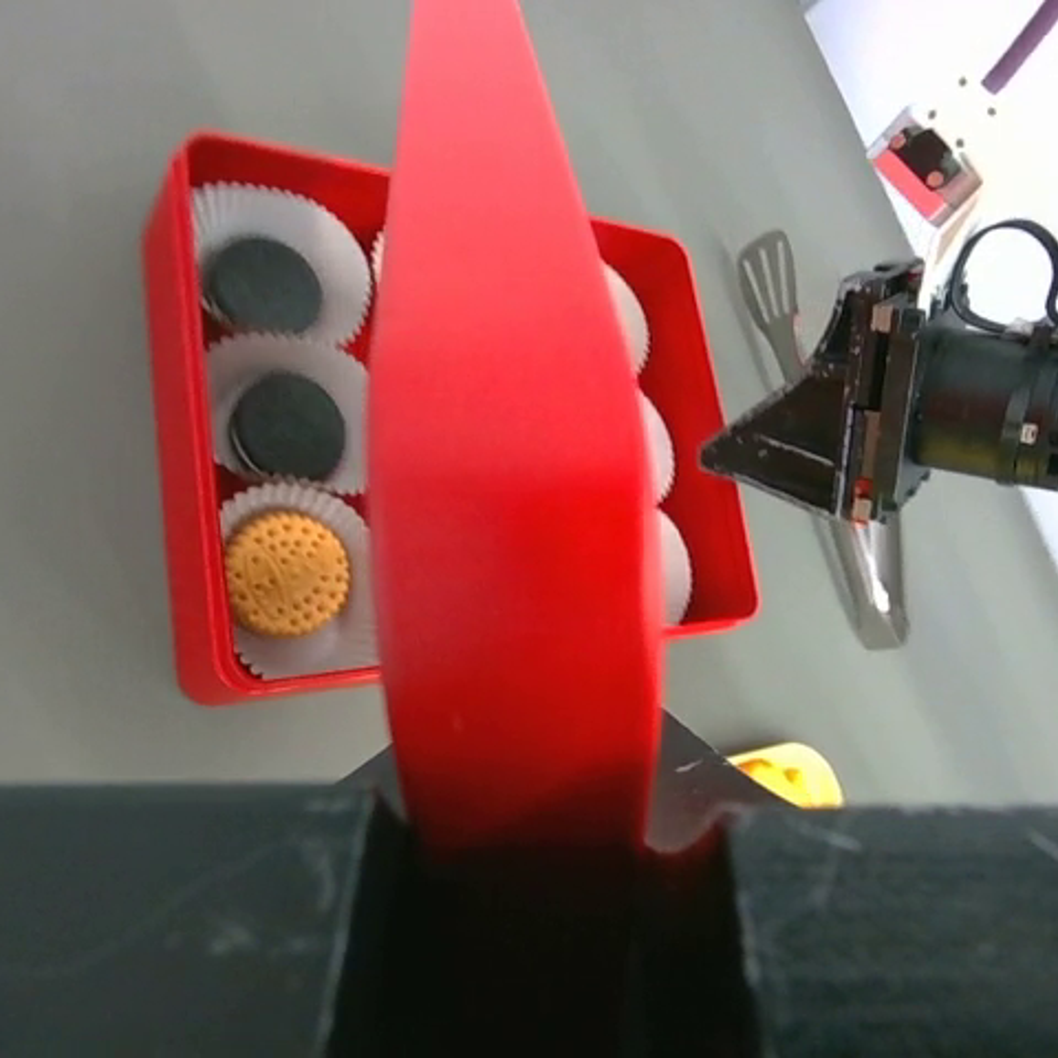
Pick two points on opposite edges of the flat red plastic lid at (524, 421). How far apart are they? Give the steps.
True size ≈ 1.7 cm
Edge pixels: (371, 427), (641, 417)
Apparent size = √((641 − 371)² + (427 − 417)²) = 270 px
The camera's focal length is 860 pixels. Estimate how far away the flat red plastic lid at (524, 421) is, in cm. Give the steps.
Depth = focal length × true size ÷ apparent size = 860 × 1.7 ÷ 270 = 5.4 cm
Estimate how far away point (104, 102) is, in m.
0.350
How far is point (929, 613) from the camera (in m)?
0.596
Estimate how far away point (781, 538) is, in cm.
52.4
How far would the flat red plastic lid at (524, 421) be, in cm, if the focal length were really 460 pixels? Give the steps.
Depth = focal length × true size ÷ apparent size = 460 × 1.7 ÷ 270 = 2.9 cm
